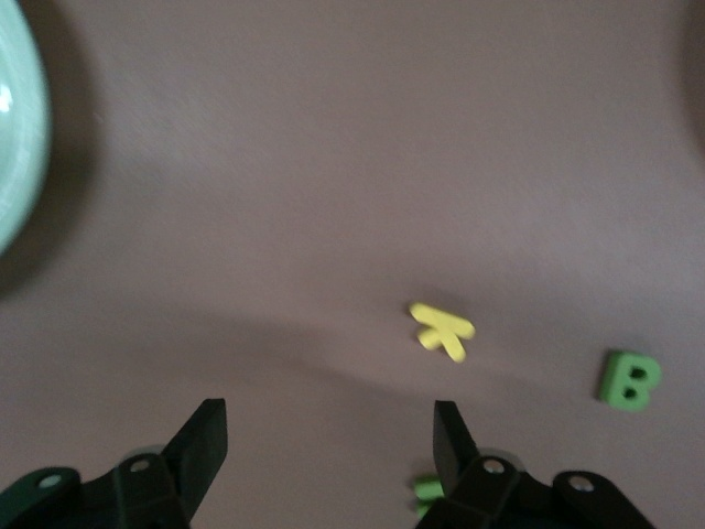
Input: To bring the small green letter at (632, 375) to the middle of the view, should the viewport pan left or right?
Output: right
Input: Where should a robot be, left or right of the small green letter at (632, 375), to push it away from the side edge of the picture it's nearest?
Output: right
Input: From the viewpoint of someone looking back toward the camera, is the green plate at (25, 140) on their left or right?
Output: right
